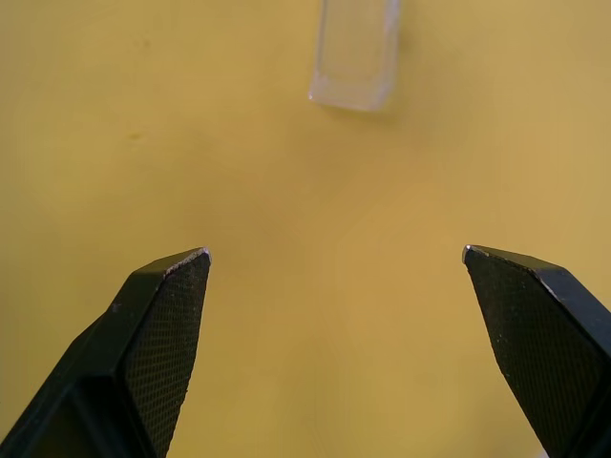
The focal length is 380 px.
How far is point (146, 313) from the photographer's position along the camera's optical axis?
0.065 m

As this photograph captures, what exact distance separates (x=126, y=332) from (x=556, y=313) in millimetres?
75

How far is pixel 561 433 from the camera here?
0.216 ft

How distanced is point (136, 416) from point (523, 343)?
0.075m

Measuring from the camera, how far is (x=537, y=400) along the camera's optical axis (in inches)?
2.84

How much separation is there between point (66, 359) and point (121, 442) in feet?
0.054

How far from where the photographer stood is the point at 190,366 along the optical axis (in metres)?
0.087

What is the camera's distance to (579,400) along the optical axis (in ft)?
0.202

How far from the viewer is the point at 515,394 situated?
0.267 ft

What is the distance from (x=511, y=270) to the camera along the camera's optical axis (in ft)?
0.264

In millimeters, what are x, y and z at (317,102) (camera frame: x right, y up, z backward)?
(5, 61, -181)

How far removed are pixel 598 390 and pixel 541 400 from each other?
0.016 metres

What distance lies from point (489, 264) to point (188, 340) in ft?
0.246

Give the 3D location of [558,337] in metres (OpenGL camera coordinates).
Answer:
(0.045, -0.020, -0.066)

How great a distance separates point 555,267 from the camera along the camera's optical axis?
0.245ft

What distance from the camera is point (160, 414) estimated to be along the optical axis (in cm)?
6.8

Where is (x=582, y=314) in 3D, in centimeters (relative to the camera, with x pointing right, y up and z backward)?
(4.8, -1.5, -6.4)

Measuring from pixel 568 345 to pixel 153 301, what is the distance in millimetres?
74
